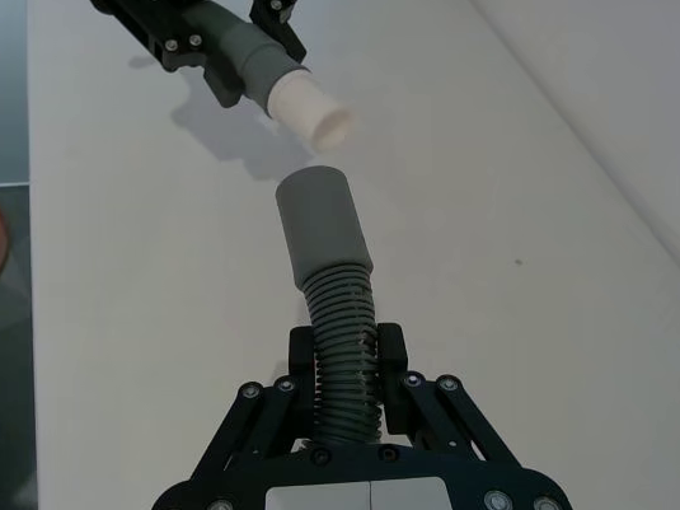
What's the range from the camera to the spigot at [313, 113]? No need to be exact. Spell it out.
One hundred ninety-seven millimetres.

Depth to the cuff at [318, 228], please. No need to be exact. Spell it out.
One hundred sixty-three millimetres.

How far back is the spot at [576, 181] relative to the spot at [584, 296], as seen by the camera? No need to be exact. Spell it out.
Fifty-nine millimetres.

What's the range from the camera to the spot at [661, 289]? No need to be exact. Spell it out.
Three hundred eighty-seven millimetres.

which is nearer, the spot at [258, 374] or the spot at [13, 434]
The spot at [258, 374].

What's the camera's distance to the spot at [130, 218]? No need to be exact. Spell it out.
Three hundred one millimetres.

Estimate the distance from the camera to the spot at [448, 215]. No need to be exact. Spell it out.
Three hundred seventy-one millimetres.

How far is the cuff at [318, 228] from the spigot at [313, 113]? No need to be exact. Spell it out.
Fifty-eight millimetres.

